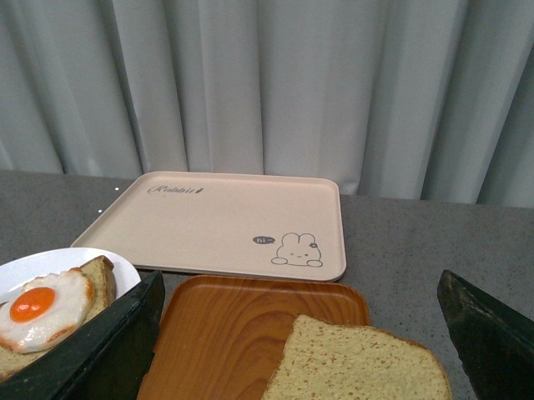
the orange wooden tray near (227, 325) along-axis offset from the gripper tips: 16.7 centimeters
the orange wooden tray near (227, 325) in-plane fingertip correction: 5.2 centimeters left, 22.2 centimeters down
the beige rabbit-printed tray near (223, 224) horizontal side vs hand: left
